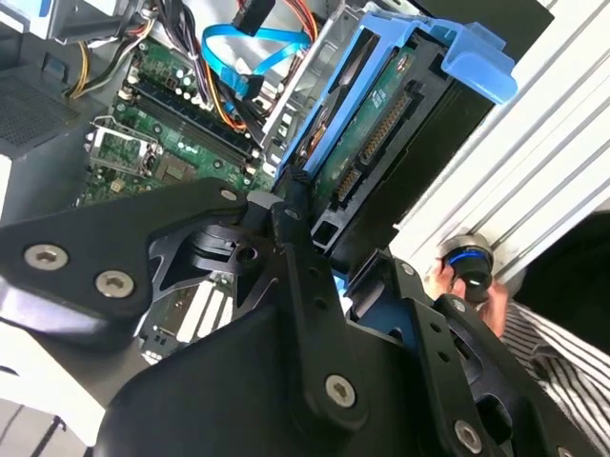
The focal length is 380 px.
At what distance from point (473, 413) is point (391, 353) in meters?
0.020

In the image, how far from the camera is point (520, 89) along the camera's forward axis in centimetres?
38.7

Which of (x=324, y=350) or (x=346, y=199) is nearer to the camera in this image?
(x=324, y=350)

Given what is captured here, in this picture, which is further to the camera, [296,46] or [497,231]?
[497,231]

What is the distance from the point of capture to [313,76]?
0.383 m

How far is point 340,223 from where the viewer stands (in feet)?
0.427

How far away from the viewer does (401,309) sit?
0.102 meters

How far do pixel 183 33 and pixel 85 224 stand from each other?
0.950ft

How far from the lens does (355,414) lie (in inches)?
2.38

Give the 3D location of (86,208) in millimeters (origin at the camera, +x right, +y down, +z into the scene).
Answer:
(-46, -4, 79)

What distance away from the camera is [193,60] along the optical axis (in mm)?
322

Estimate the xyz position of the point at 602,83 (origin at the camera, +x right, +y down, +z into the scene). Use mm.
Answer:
(303, -145, 379)

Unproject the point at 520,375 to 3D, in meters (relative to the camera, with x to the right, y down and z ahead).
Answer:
(0.056, 0.038, 0.097)

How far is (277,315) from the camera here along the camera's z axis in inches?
3.19

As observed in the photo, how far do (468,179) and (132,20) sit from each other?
1.263ft

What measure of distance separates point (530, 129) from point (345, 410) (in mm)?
445

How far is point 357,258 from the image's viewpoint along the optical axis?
0.136 metres

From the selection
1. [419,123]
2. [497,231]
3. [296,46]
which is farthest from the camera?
[497,231]

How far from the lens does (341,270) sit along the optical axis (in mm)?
138

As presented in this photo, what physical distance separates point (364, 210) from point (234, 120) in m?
0.284

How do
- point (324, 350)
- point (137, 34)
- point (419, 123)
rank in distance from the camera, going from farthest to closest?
point (137, 34) > point (419, 123) > point (324, 350)

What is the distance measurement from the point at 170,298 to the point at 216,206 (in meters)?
0.401

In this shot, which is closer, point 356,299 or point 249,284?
point 249,284
